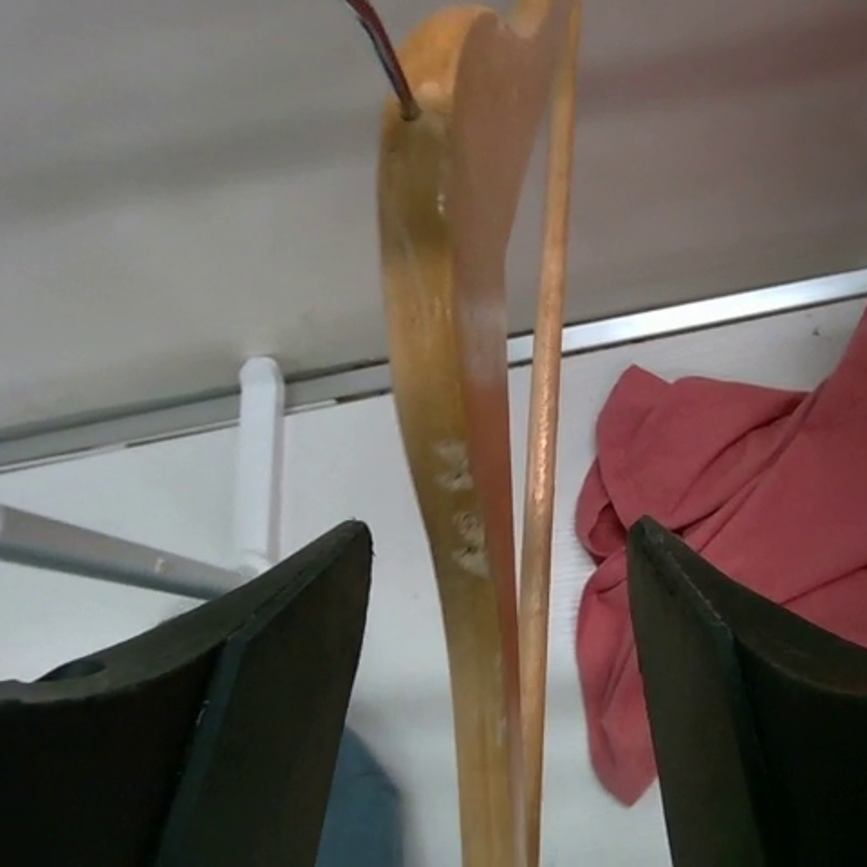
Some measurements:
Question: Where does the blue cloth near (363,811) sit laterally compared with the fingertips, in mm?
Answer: From here, 101mm to the left.

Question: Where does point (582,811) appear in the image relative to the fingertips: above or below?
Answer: In the image, point (582,811) is below the fingertips.

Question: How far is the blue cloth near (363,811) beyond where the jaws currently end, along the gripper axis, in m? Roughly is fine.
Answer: It's 0.03m.

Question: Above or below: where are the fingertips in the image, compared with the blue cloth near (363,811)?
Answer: In the image, the fingertips are above the blue cloth near (363,811).

